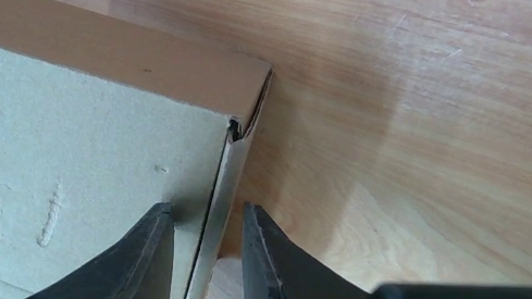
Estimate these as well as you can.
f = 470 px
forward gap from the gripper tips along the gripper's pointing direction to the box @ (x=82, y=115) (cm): 1.7
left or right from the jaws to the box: left
